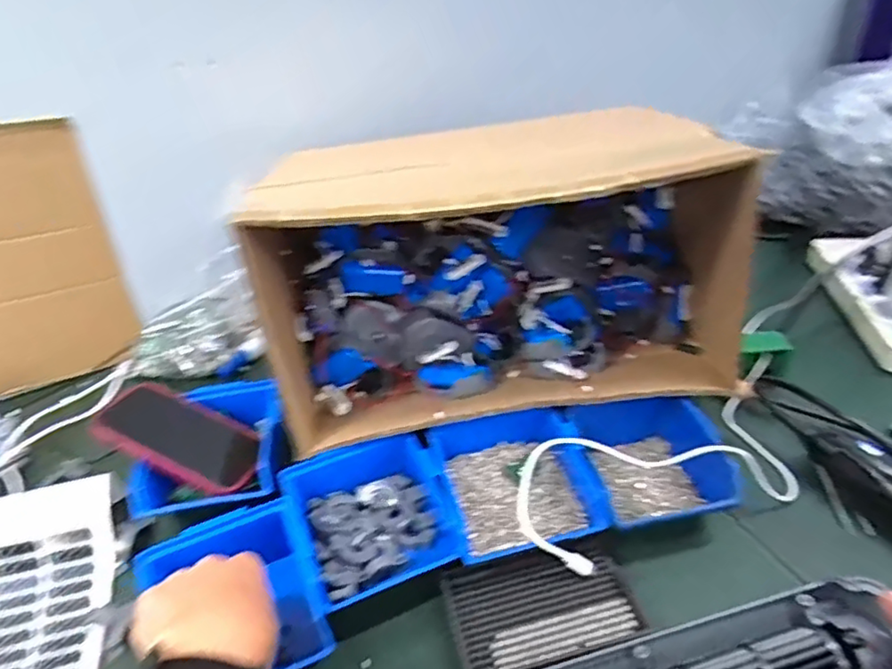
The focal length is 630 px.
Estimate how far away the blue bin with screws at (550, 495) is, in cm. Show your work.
Endpoints: (444, 492), (581, 456)
Physical size: about 12.1 cm
Apparent size = sqrt((581 - 444)^2 + (492 - 456)^2) = 142 px
Depth = focal length * physical size / apparent size = 630 * 12.1 / 142 = 53.7 cm
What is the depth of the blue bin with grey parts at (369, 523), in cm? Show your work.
Endpoints: (344, 447), (398, 584)
Physical size: about 12.3 cm
Apparent size = sqrt((398 - 344)^2 + (584 - 447)^2) = 147 px
Depth = focal length * physical size / apparent size = 630 * 12.3 / 147 = 52.7 cm
